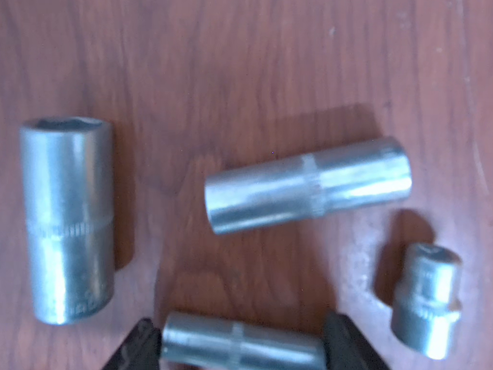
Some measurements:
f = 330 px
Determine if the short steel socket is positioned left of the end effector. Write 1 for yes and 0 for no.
0
